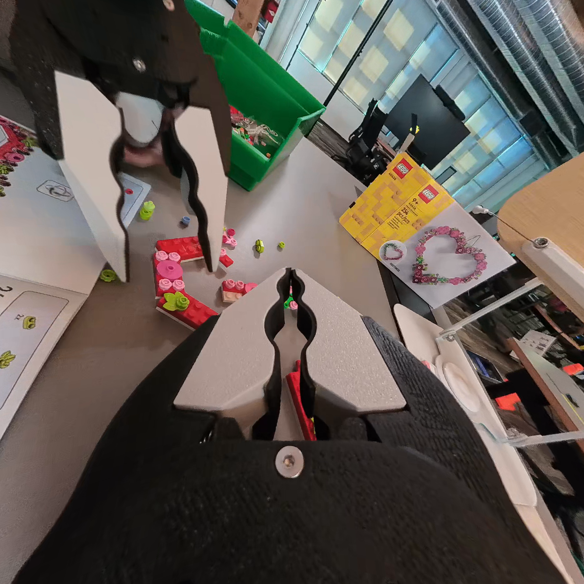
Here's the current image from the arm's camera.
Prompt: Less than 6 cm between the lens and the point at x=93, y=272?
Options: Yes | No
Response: No

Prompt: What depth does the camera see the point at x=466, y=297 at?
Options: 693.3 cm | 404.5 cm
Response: 404.5 cm

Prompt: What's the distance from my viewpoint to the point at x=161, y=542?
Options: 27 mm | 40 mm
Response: 40 mm

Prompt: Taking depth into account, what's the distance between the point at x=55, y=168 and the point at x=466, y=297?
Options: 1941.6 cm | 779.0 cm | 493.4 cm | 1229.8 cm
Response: 493.4 cm

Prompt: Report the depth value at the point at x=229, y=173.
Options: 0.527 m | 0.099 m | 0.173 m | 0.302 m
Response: 0.302 m

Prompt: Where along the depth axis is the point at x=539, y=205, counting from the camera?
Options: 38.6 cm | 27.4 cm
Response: 27.4 cm

